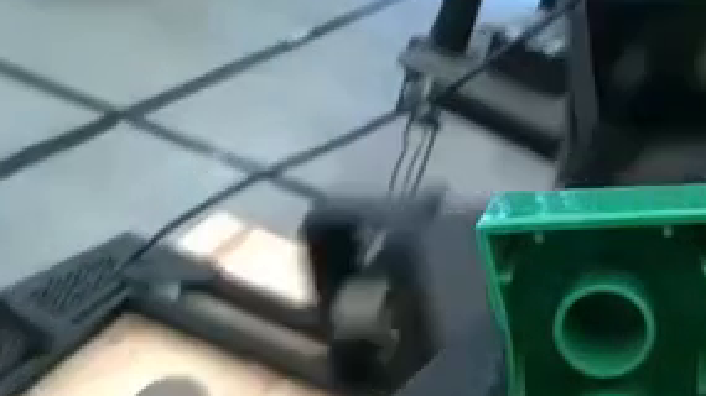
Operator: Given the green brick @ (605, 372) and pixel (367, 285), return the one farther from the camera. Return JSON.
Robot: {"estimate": "pixel (367, 285)"}
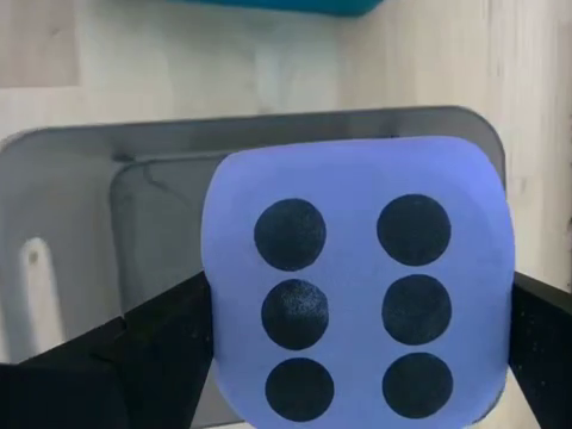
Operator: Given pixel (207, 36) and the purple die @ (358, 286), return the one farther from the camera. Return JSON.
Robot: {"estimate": "pixel (207, 36)"}
